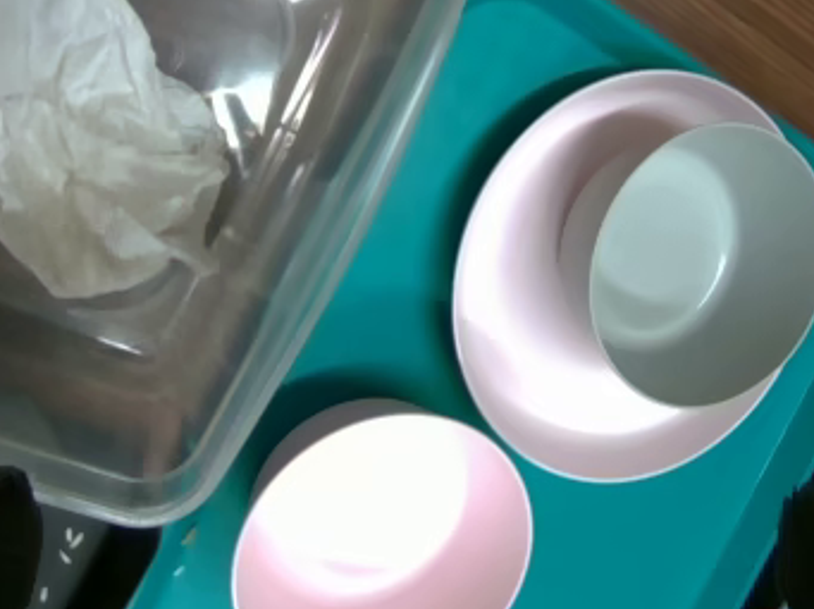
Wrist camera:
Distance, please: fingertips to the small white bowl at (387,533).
About 0.263 metres.
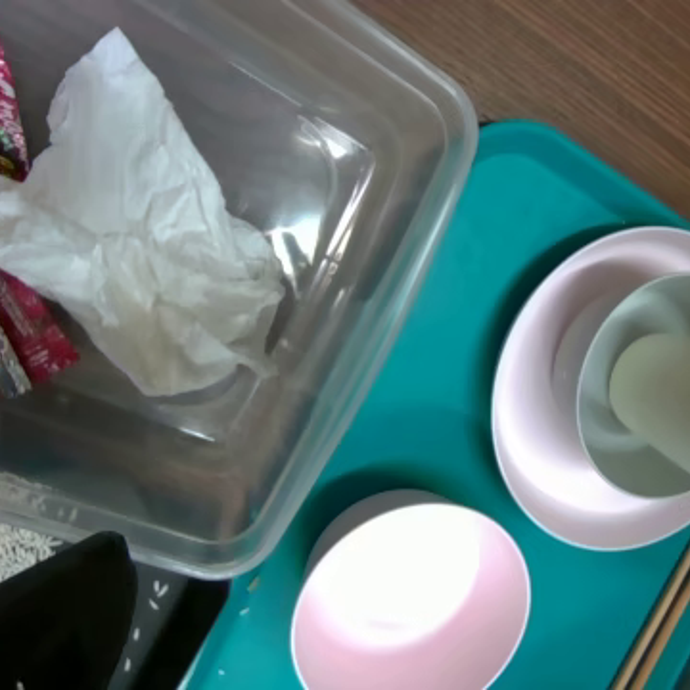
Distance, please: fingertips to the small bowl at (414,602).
About 0.265 metres.
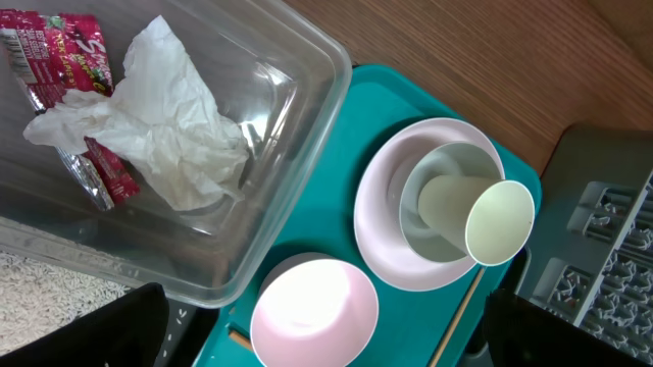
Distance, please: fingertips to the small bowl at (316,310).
About 0.260 metres.
